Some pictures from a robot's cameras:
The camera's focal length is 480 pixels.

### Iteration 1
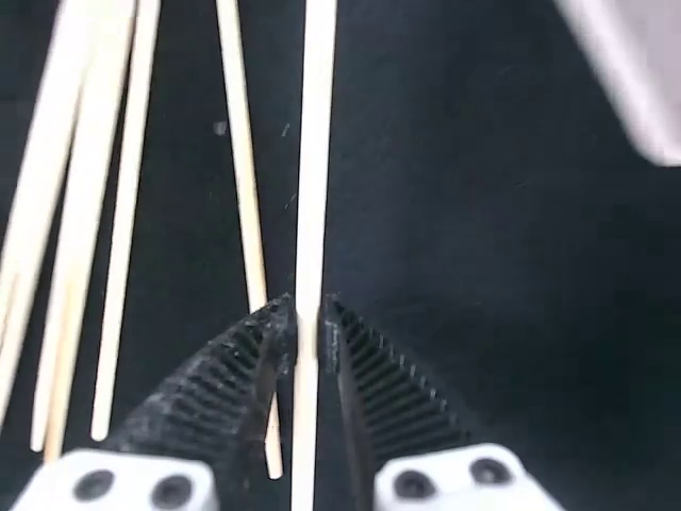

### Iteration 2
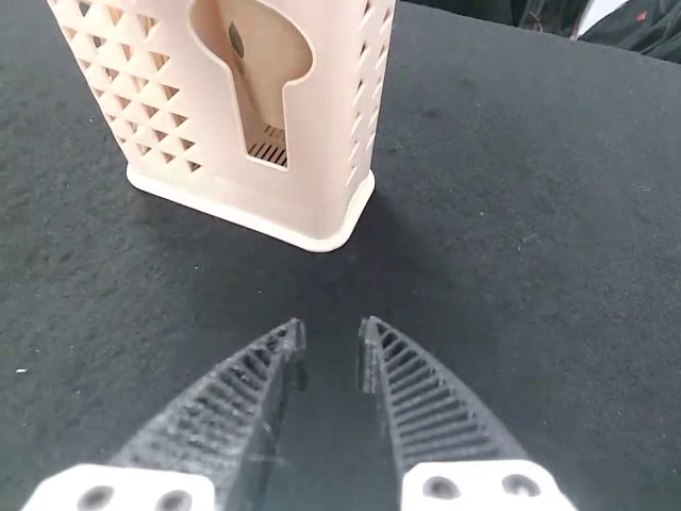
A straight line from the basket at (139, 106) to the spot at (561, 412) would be 23.8 cm long.
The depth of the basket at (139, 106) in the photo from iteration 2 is 23.1 cm.
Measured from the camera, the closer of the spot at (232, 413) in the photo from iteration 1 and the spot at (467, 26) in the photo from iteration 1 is the spot at (232, 413) in the photo from iteration 1.
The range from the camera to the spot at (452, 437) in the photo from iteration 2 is 9.0 cm.
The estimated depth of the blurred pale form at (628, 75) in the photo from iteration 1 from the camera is 15.8 cm.
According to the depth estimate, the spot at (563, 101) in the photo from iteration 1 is 16.8 cm from the camera.
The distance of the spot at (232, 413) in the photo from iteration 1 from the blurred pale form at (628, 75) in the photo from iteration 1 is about 16.0 cm.
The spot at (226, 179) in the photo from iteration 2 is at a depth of 25.6 cm.
